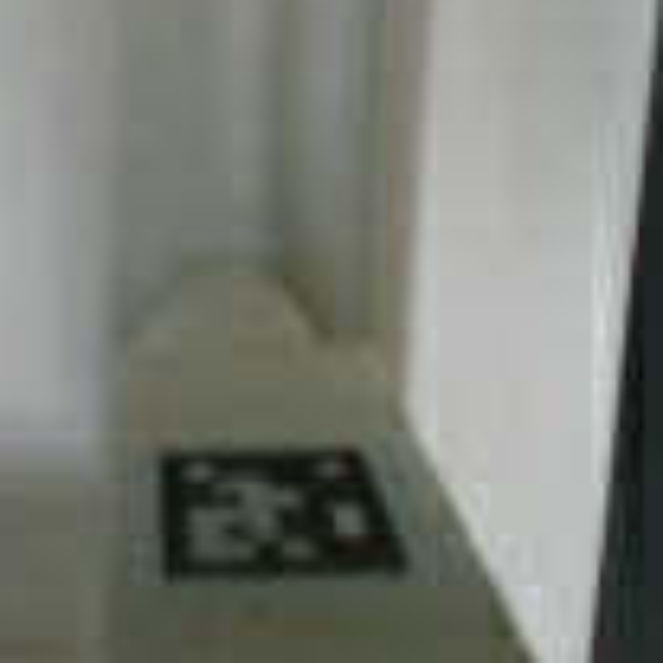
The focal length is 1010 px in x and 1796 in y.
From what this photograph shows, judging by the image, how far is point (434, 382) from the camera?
0.13 meters

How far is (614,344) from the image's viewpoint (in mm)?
132

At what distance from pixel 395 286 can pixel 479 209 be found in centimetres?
1.4

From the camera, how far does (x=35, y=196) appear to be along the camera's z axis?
0.14m

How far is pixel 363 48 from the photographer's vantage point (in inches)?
5.82

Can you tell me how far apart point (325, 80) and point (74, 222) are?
0.04 meters

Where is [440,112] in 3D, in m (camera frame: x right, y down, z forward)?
(0.013, -0.015, 0.125)

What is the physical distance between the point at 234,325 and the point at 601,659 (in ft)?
0.23

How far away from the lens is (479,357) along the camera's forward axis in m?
0.13

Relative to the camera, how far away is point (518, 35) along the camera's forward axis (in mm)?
126

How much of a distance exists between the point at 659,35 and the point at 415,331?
54mm

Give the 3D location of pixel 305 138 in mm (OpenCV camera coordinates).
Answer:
(-4, -16, 148)

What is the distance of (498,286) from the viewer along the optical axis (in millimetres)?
129

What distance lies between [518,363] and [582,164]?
16 millimetres

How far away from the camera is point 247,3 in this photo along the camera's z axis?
144 mm

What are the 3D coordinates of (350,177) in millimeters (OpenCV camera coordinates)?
(3, -13, 150)

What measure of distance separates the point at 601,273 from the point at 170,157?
0.192ft

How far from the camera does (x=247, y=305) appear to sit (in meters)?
0.15
